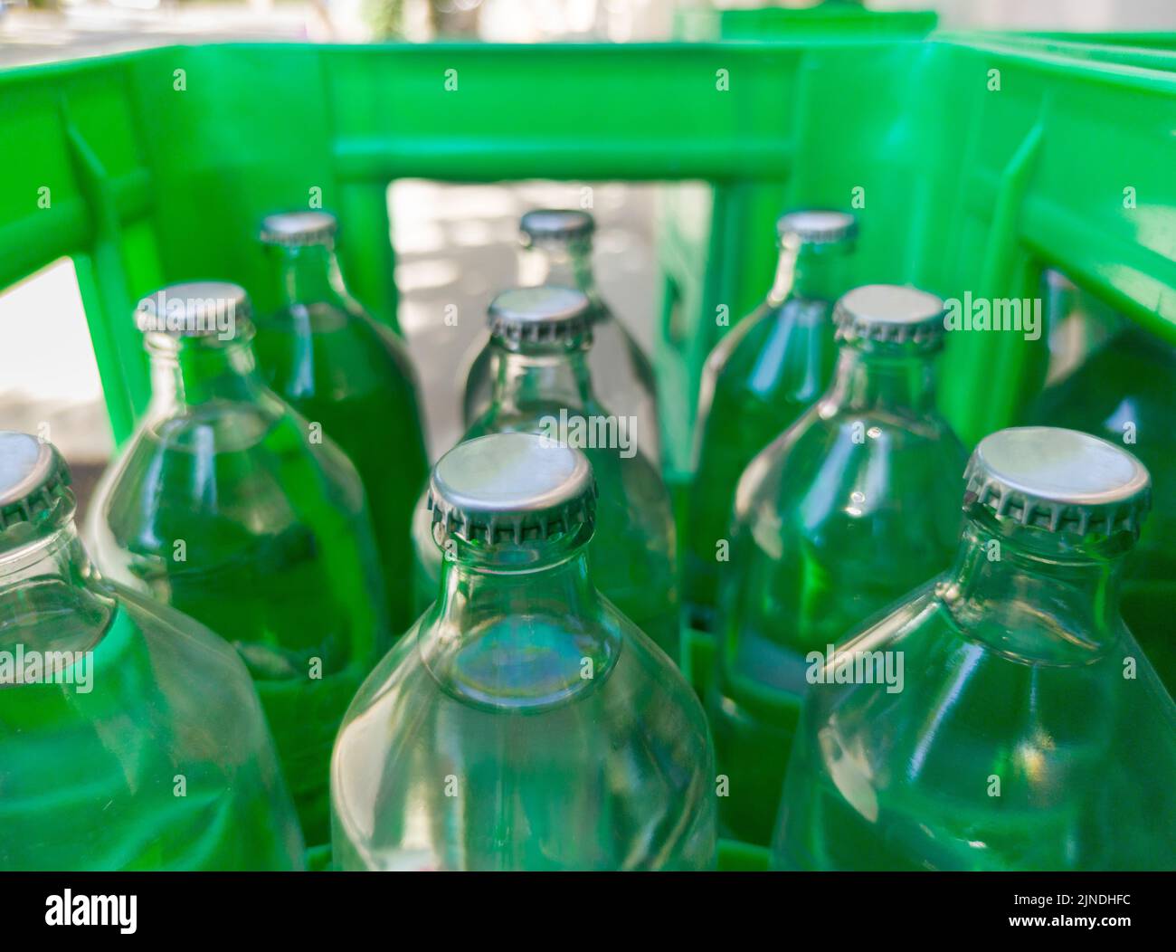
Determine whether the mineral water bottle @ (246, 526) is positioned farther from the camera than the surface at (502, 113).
No

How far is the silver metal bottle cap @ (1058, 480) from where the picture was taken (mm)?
Approx. 270 millimeters

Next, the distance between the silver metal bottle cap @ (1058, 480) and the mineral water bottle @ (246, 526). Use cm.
Approx. 18.7 centimeters

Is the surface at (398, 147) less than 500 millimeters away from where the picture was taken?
Yes

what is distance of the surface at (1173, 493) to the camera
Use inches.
Approx. 14.3 inches

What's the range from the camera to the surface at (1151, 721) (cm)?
Approx. 28.5 centimeters

